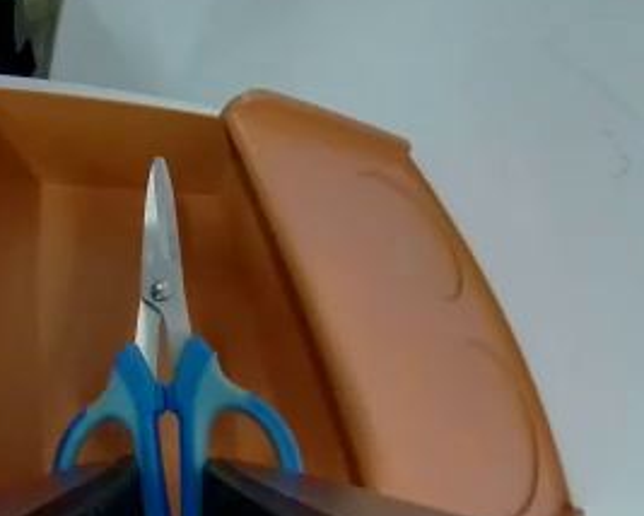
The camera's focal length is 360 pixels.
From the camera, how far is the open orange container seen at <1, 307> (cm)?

11.2 cm.

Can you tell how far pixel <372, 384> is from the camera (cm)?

16.0 cm.

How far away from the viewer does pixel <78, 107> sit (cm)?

13.5 cm.

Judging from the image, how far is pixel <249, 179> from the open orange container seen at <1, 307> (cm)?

13.6 cm.

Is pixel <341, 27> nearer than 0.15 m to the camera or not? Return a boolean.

False

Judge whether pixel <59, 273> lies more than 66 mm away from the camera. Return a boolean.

True

